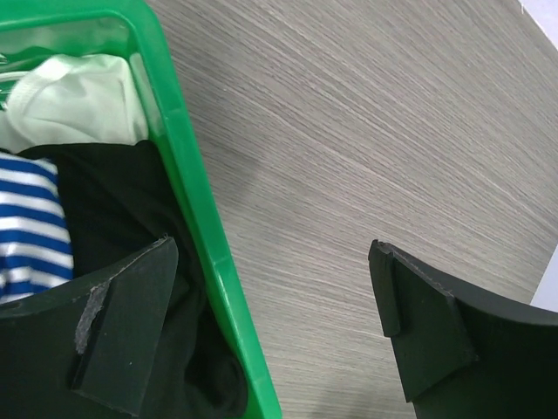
How distant is pixel [65, 84] from pixel [131, 153] in cm? approx. 4.3 centimeters
Is pixel [37, 303] or pixel [104, 245] the nearer one? pixel [37, 303]
i need the depth for pixel [408, 216]
Report lengths in cm. approx. 29.5 centimeters
When you look at this photo, can you tell me which of the two, pixel [228, 276] or pixel [505, 132], is positioned farther away from the camera that took it? pixel [505, 132]
Depth estimate for pixel [65, 84], please. Report lengths in cm. approx. 16.4 centimeters
